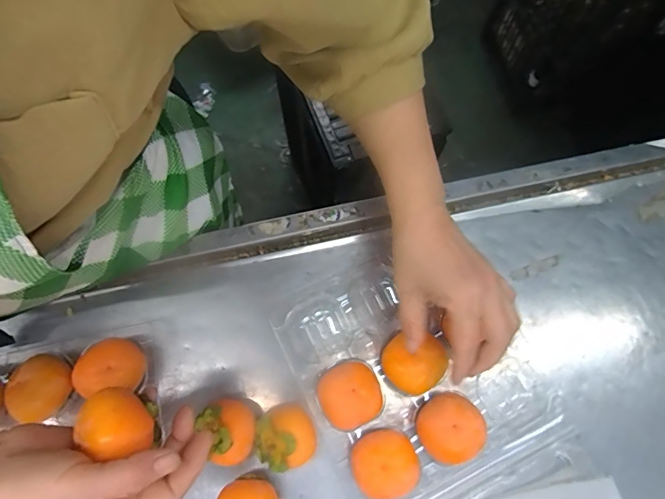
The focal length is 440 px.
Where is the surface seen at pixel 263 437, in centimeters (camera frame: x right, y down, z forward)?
(-5.8, 15.6, 36.3)

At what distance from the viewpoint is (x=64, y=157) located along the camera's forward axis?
198 mm

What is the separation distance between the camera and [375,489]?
0.35 metres

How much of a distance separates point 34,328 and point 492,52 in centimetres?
149.7

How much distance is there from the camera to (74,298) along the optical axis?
43.4 centimetres

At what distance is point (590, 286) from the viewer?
1.441ft

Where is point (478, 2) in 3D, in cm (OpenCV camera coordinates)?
(49.9, -84.0, 148.4)

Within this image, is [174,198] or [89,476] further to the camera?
[174,198]

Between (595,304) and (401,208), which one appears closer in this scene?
(401,208)

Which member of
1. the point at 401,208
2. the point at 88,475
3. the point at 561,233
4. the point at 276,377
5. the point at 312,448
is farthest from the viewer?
the point at 561,233

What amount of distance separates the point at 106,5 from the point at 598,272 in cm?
47.0

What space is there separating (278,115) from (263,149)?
0.13 metres

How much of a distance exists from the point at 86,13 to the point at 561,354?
0.45 meters

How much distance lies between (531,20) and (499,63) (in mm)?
204

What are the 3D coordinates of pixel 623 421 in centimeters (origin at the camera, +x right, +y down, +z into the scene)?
(27.1, 16.1, 40.7)

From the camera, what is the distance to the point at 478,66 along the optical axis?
1522 mm

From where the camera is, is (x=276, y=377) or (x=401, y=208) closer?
(x=401, y=208)

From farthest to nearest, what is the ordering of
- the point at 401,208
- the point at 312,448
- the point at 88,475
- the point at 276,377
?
the point at 276,377
the point at 312,448
the point at 401,208
the point at 88,475

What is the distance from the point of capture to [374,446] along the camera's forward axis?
1.190 ft

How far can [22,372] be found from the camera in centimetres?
37.3

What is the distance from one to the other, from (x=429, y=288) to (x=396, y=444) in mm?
140

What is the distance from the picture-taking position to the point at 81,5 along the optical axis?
14.9 cm

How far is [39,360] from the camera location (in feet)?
1.25
